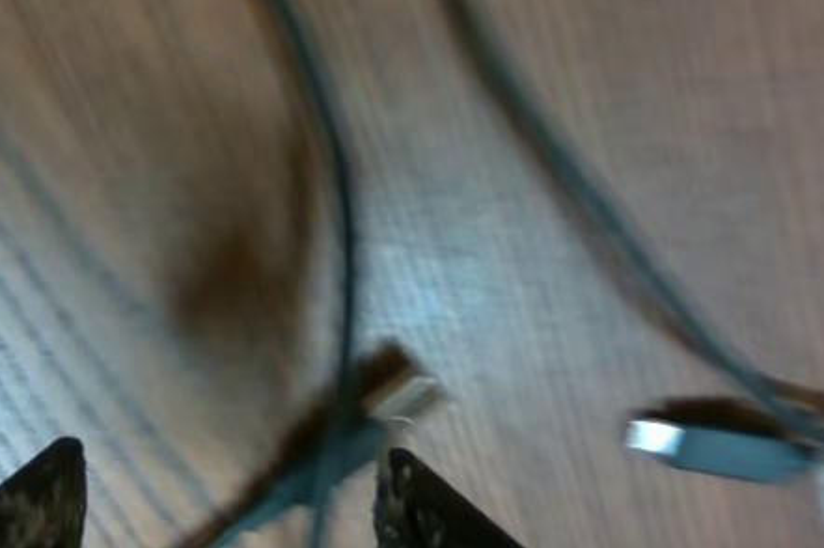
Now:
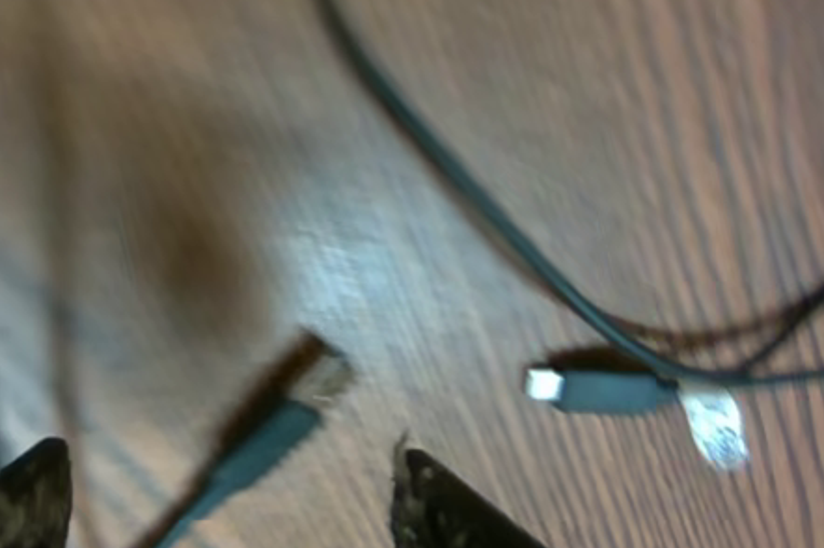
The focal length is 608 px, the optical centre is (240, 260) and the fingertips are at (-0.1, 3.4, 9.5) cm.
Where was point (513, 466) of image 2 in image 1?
[604, 523]
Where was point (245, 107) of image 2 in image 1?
[350, 108]
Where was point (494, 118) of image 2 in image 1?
[632, 129]
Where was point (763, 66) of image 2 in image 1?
out of view
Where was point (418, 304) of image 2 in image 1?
[519, 332]
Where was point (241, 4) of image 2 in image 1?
[359, 3]
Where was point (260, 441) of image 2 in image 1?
[325, 457]
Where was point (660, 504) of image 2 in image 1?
out of view
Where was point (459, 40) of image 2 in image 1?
[599, 39]
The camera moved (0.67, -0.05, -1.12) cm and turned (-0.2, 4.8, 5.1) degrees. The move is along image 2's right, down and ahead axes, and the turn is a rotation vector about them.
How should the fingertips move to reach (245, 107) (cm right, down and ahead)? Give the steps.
Match in image 1: (350, 108)
Lens distortion: small
Corrected for the turn = (350, 108) rotated by (0.2, -4.8, -5.1) degrees = (284, 101)
Shift in x = 284 - 245 = 39 px
Pixels from centre = 284 - 240 = 44 px
Depth = (focal length * move right - pixels from centre * move ahead) / shift = (608 * 0.67 - 44 * (-1.12)) / 39 = (407.36 - (-49.28)) / 39 = 456.64 / 39 = 11.7 cm
Right of the camera = (x - centre x) * depth / focal length = (245 - 240) * 11.7 / 608 = 0.1 cm
Down from the camera = (y - centre y) * depth / focal length = (107 - 260) * 11.7 / 608 = -2.9 cm
Offset = (right, down, depth) - fingertips = (0.1, -2.9, 11.7) - (-0.1, 3.4, 9.5) = (0.2, -6.3, 2.2) cm
Is that point where the fingertips would close? no
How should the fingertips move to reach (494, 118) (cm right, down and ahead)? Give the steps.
Match in image 1: (632, 129)
Lens distortion: small
Corrected for the turn = (632, 129) rotated by (0.2, -4.8, -5.1) degrees = (551, 102)
Shift in x = 551 - 494 = 57 px
Pixels from centre = 551 - 240 = 311 px
Depth = (focal length * move right - pixels from centre * move ahead) / shift = (608 * 0.67 - 311 * (-1.12)) / 57 = (407.36 - (-348.32)) / 57 = 755.68 / 57 = 13.3 cm
Right of the camera = (x - centre x) * depth / focal length = (494 - 240) * 13.3 / 608 = 5.6 cm
Down from the camera = (y - centre y) * depth / focal length = (118 - 260) * 13.3 / 608 = -3.1 cm
Offset = (right, down, depth) - fingertips = (5.6, -3.1, 13.3) - (-0.1, 3.4, 9.5) = (5.7, -6.5, 3.8) cm
Is that point where the fingertips would close? no
